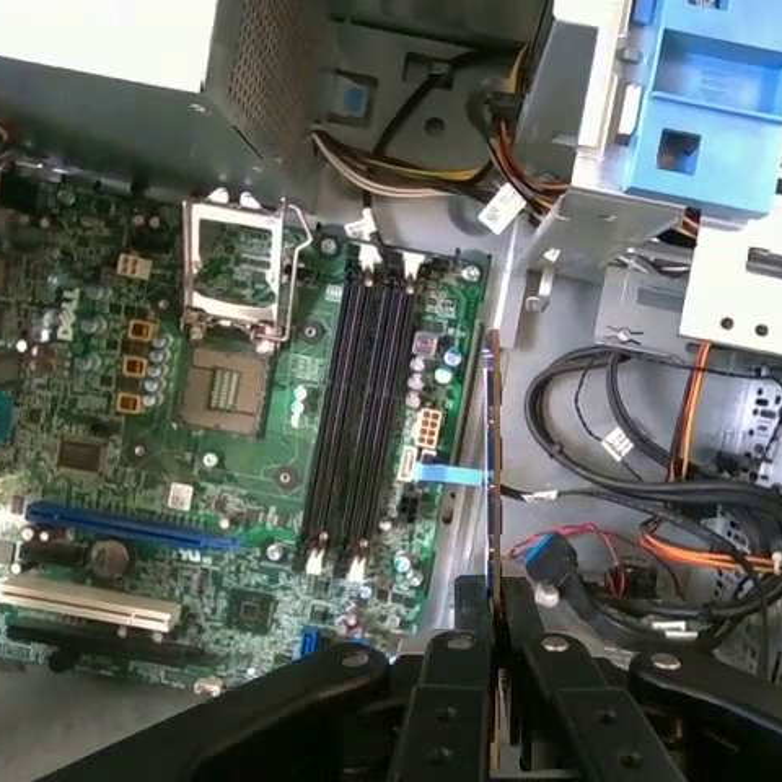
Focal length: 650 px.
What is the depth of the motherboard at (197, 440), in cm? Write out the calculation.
Physical size ≈ 24.7 cm
Opposite edges: (167, 684), (228, 200)
Apparent size = √((228 - 167)² + (684 - 200)²) = 488 px
Depth = focal length · physical size / apparent size = 650 · 24.7 / 488 = 32.9 cm
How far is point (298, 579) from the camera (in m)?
0.332
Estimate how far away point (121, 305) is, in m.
0.322
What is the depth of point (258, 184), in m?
0.277
